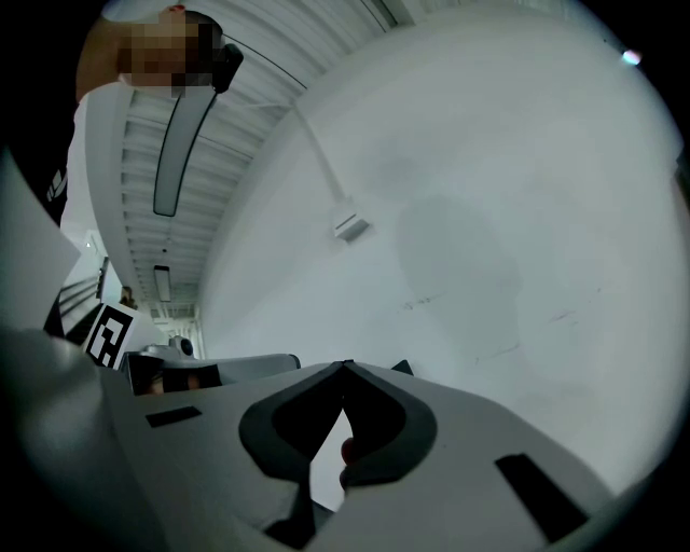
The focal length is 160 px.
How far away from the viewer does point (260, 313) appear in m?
0.741

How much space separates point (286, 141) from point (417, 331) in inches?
45.37

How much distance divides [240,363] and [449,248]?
374mm

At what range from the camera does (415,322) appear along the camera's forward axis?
33.1cm

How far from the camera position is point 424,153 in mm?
332

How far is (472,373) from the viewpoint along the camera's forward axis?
24.7 centimetres

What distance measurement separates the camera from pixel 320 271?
0.509 meters

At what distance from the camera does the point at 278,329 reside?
635 millimetres

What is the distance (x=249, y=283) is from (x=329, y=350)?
2.129ft

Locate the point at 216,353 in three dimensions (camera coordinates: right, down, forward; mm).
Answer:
(-1400, 828, 1399)

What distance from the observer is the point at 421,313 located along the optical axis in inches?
12.81

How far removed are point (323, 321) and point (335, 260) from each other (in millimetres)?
191

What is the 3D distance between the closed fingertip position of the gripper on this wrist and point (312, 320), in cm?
43.4

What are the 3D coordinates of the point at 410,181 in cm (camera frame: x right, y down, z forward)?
(16.1, -23.7, 35.4)

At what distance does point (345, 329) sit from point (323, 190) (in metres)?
0.466

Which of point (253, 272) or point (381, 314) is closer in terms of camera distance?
point (381, 314)

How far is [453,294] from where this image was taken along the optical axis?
0.290 m

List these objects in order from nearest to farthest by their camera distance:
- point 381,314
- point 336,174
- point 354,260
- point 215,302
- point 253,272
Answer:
point 381,314 < point 354,260 < point 336,174 < point 253,272 < point 215,302

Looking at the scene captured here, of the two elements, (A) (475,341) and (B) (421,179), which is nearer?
(A) (475,341)

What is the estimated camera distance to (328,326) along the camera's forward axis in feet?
1.556

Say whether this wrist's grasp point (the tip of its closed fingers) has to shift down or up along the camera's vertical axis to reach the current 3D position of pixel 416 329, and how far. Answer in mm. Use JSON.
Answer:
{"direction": "down", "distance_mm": 61}

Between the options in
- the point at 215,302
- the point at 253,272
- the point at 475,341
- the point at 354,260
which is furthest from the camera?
the point at 215,302

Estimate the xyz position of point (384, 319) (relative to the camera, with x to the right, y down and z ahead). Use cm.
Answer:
(9.3, 10.2, 37.4)

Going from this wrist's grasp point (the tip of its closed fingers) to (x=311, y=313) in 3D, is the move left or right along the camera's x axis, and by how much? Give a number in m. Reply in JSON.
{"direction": "left", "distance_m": 0.105}

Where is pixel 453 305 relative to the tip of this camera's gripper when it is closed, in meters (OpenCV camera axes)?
(0.223, 0.004, 0.181)

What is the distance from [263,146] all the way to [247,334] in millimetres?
1417

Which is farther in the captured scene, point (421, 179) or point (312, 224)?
point (312, 224)
